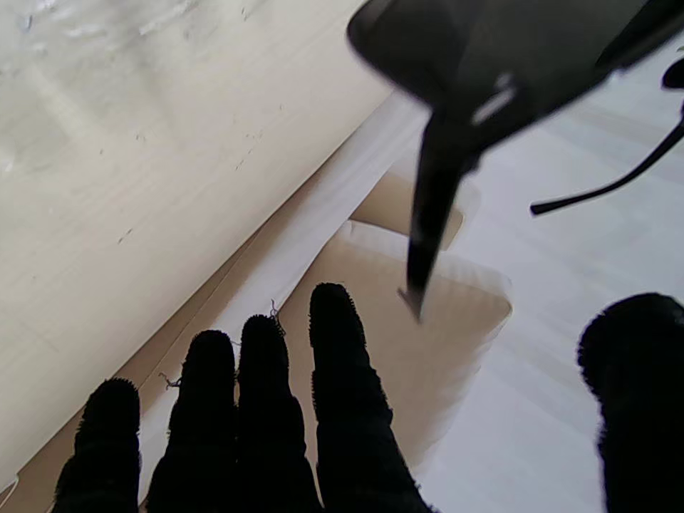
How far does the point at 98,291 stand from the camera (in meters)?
0.269

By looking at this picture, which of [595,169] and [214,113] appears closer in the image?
[214,113]

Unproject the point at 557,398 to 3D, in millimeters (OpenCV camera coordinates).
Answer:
(230, 153, 449)

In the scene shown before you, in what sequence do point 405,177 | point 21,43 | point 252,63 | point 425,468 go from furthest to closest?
point 405,177
point 425,468
point 252,63
point 21,43

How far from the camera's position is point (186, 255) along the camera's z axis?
35.0 cm

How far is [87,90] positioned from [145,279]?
0.599 feet

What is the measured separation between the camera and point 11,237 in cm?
17.8

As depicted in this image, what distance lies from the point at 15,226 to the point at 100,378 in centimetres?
23.8

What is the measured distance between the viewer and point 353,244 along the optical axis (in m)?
0.484

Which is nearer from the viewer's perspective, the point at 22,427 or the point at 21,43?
the point at 21,43

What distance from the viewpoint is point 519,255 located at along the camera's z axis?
1.699 feet

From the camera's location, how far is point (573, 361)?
0.466 metres

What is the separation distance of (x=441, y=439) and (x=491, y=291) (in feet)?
0.572

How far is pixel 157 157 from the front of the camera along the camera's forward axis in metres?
0.235

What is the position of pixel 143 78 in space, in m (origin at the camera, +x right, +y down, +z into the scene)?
(-0.103, -0.092, 0.190)

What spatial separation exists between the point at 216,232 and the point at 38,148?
0.703 feet

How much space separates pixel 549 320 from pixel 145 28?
0.490 metres

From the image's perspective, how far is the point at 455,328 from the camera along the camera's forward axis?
45.1 centimetres

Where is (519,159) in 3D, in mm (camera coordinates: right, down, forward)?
(243, -134, 573)

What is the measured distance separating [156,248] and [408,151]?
38.0 centimetres

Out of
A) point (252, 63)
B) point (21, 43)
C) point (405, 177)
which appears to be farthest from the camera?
point (405, 177)

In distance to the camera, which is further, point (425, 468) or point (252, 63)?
point (425, 468)

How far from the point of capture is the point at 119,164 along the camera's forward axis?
0.211m
